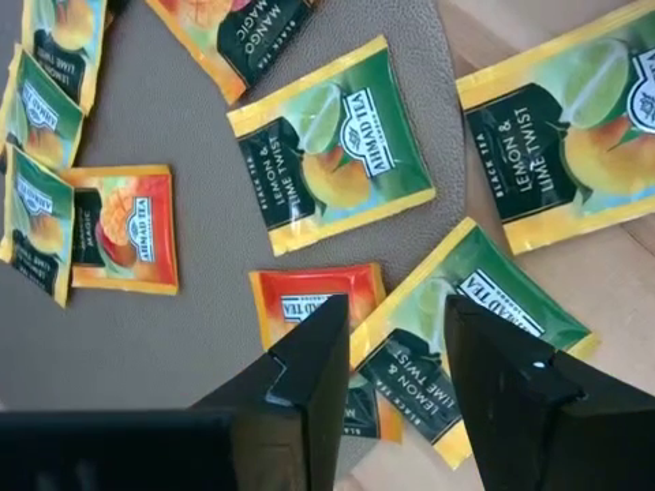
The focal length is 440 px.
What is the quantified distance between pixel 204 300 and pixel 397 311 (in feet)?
0.327

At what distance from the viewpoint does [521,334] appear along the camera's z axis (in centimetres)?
8.0

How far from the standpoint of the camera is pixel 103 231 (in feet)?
0.791

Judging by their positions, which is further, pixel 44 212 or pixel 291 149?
pixel 44 212

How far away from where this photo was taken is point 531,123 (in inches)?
5.60

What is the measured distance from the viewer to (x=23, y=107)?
0.829 ft

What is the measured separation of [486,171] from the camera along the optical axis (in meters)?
0.152

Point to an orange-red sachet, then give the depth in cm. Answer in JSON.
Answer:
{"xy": [295, 291], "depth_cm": 19.3}

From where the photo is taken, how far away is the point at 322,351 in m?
0.075

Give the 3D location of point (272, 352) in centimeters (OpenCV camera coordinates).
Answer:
(-0.9, 1.8, 7.6)

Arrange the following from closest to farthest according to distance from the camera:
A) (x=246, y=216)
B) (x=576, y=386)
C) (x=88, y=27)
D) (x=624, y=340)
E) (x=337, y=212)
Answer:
(x=576, y=386) → (x=624, y=340) → (x=337, y=212) → (x=246, y=216) → (x=88, y=27)

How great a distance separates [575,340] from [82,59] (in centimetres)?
25.7

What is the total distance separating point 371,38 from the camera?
0.166 meters

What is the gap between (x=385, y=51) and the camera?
0.162 m

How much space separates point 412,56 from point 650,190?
0.092 meters

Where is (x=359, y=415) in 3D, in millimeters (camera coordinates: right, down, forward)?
(14, 72, 187)

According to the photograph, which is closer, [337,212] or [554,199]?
[554,199]
